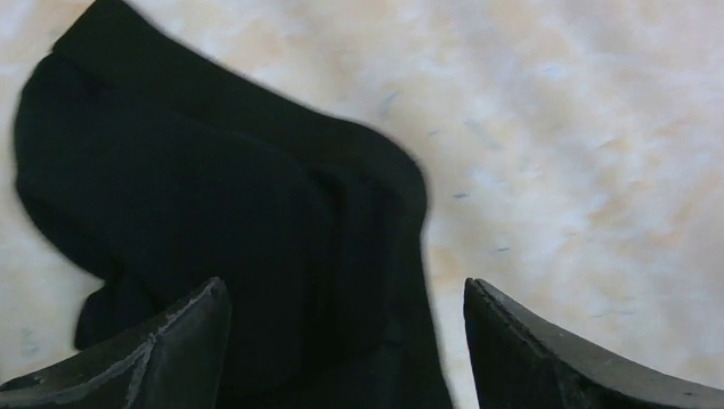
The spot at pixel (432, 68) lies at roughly 0.27 metres from the camera.
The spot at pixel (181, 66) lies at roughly 0.22 metres from the camera.
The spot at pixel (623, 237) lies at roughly 0.27 metres from the camera.
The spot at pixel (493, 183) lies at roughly 0.26 metres from the camera.
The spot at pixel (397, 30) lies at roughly 0.27 metres from the camera.
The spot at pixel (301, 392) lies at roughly 0.20 metres from the camera.
